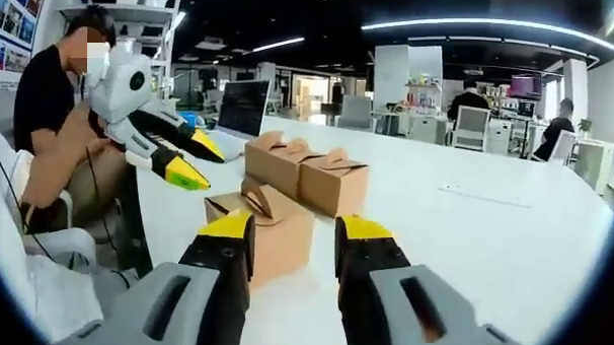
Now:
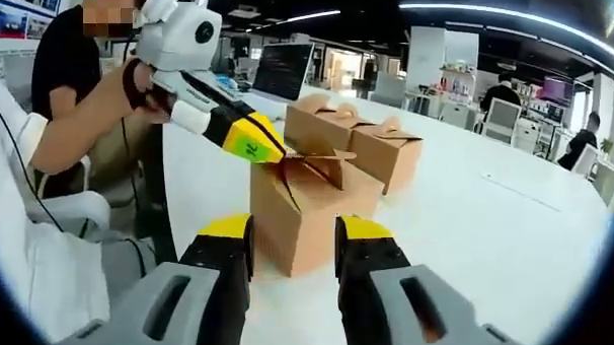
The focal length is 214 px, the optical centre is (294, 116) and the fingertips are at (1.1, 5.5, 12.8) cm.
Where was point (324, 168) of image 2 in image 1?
[262, 204]
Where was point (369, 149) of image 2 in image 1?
[315, 181]
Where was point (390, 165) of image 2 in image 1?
[335, 195]
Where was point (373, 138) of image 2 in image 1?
[318, 170]
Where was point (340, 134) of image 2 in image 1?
[289, 169]
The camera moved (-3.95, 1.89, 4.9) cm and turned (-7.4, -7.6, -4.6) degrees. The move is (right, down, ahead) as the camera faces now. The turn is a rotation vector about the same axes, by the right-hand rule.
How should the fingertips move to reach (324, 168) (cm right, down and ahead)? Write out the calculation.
Match in image 1: (262, 204)
Lens distortion: too large to triangulate
Depth by eye ≈ 18.3 cm
Right of the camera ≈ 2.6 cm
Down from the camera ≈ 4.6 cm
Offset = (right, down, depth) - fingertips = (2.6, 4.6, 18.3) - (1.1, 5.5, 12.8) = (1.5, -0.9, 5.5) cm
Between the fingers? no
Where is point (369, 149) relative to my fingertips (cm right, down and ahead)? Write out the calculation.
Match in image 1: (315, 181)
Lens distortion: too large to triangulate
Depth by eye ≈ 32.8 cm
Right of the camera ≈ 12.0 cm
Down from the camera ≈ 5.3 cm
Offset = (right, down, depth) - fingertips = (12.0, 5.3, 32.8) - (1.1, 5.5, 12.8) = (10.9, -0.2, 20.0) cm
Between the fingers? no
